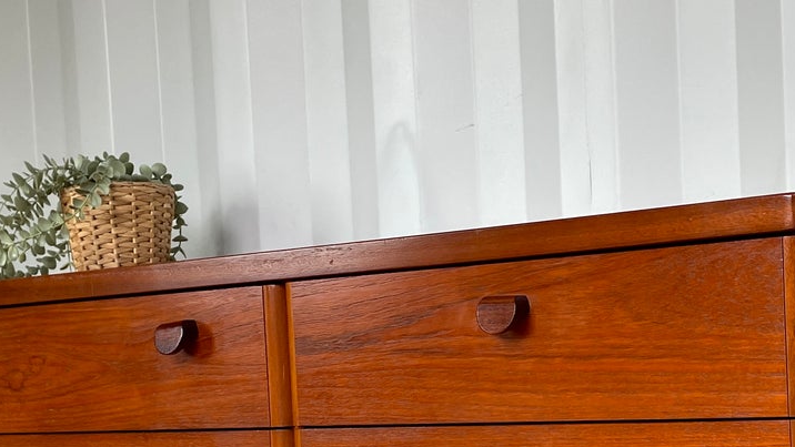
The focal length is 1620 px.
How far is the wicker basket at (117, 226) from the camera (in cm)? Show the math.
Edge pixels: (65, 225), (173, 225)
Real size ≈ 14.2 cm
Apparent size = 173 − 65 = 108 px
Distance = focal length × real size / apparent size = 1620 × 14.2 / 108 = 213.0 cm
